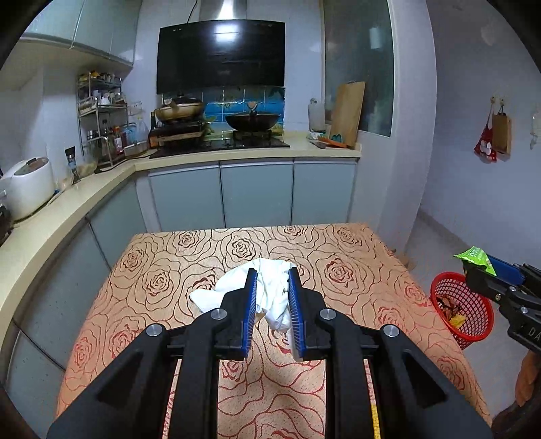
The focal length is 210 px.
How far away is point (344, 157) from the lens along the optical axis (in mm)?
1044

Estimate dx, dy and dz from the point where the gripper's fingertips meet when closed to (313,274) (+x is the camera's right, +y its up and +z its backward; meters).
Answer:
(0.083, -0.062, -0.256)

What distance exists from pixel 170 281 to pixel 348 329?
37.5 centimetres

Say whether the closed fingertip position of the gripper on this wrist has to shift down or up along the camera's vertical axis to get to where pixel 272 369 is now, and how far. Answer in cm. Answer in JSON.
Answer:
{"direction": "down", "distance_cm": 15.6}

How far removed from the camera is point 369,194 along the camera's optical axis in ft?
3.351

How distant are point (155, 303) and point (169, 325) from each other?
6.0 centimetres

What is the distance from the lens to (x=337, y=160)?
1.048 m

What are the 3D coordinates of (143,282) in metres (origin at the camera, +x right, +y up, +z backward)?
(-0.252, -0.116, -0.349)

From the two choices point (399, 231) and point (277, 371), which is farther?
point (399, 231)

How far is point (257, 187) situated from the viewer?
1030mm

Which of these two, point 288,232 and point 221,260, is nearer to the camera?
point 221,260

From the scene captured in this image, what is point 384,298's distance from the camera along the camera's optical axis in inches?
12.75

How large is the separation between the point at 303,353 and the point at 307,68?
1682 millimetres

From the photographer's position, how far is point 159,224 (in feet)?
3.314

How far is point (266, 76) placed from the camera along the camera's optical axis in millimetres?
1121

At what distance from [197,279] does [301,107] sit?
144.5 centimetres

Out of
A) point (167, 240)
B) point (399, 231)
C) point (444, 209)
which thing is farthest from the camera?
point (444, 209)

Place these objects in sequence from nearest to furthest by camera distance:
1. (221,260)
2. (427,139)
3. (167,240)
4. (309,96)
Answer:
(221,260), (167,240), (427,139), (309,96)

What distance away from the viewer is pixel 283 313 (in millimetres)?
120

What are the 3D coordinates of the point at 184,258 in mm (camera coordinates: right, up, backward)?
(-184, -73, -420)

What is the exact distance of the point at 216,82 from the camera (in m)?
1.083

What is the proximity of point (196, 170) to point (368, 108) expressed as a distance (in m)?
0.940

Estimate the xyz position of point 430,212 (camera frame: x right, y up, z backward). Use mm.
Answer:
(1849, 141, -1873)

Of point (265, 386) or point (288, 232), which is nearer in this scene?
point (265, 386)

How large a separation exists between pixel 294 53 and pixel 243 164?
1024 mm

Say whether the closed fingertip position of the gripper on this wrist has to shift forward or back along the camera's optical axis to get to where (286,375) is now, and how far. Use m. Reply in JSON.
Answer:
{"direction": "forward", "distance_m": 0.088}

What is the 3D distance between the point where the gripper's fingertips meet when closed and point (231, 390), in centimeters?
19.1
